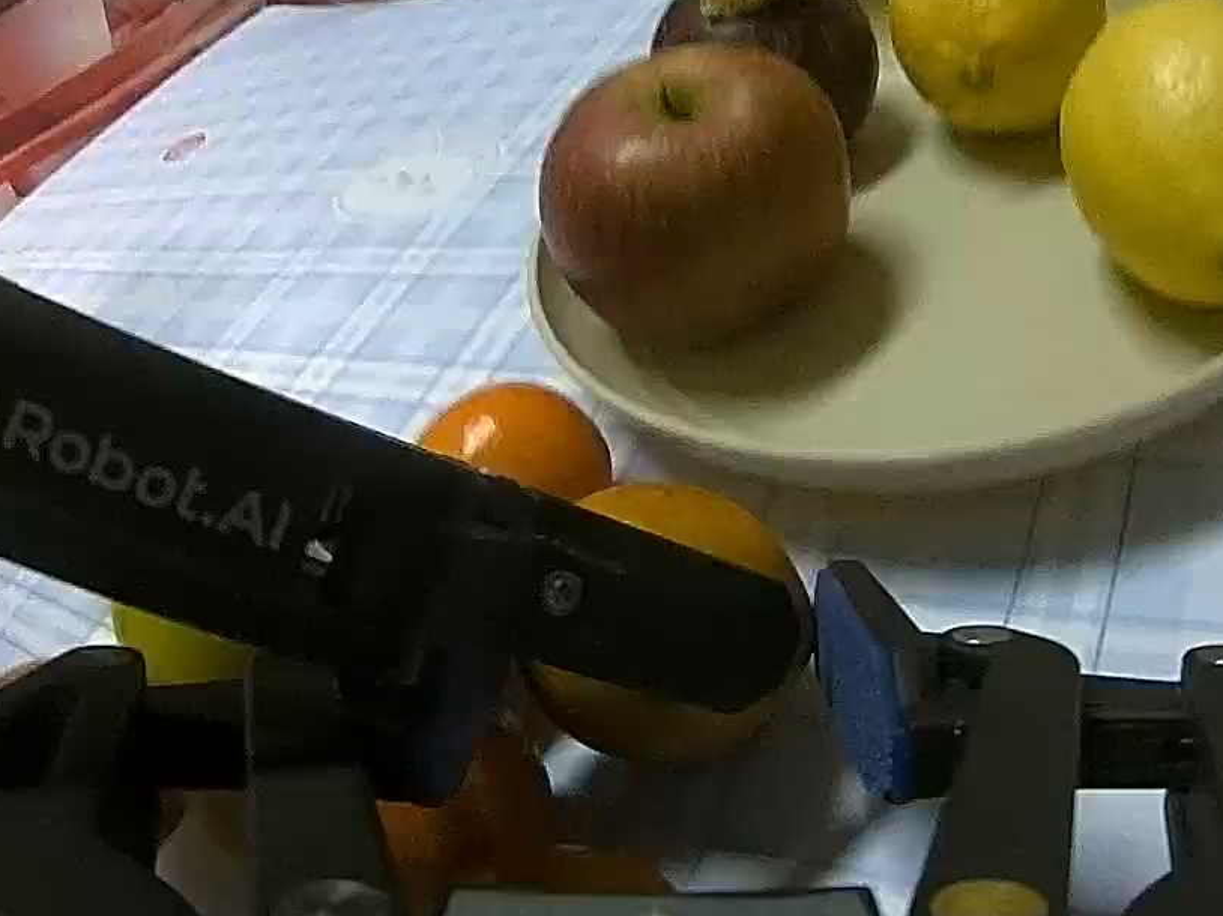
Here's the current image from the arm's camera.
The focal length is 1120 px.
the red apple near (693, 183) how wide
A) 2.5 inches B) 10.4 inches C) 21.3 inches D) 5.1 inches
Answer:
A)
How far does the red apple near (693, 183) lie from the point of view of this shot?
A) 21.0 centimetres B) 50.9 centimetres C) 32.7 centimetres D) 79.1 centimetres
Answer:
A)
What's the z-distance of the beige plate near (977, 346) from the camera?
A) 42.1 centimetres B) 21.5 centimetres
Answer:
B)
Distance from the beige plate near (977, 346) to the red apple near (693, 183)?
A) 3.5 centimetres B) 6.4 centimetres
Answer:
B)
